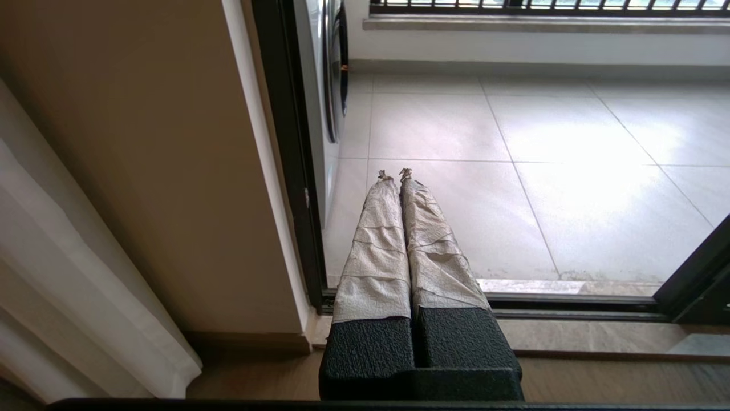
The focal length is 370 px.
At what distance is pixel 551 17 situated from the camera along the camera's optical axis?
84.17 inches

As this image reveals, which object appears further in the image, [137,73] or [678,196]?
[678,196]

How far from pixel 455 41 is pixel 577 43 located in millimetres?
718

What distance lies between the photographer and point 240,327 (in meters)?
1.182

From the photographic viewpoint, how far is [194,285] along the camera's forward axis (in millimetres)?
1050

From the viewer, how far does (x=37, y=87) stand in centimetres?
62.0

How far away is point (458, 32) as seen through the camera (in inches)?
83.85

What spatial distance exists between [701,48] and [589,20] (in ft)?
2.233

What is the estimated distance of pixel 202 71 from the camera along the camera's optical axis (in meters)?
0.544

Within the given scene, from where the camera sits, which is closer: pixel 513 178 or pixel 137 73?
pixel 137 73

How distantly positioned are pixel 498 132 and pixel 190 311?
5.229 feet

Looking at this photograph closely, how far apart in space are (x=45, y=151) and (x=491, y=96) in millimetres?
1977

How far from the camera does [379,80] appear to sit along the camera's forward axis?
2.193m

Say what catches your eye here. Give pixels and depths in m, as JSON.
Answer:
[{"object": "white curtain", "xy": [68, 285], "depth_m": 0.836}]

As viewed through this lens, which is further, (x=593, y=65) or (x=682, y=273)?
(x=593, y=65)

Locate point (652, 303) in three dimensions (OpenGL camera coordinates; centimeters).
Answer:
(87.6, -28.4, -111.6)

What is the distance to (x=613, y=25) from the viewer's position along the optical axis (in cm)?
205.5

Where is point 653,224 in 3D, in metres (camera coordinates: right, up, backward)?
(1.144, -0.056, -1.453)
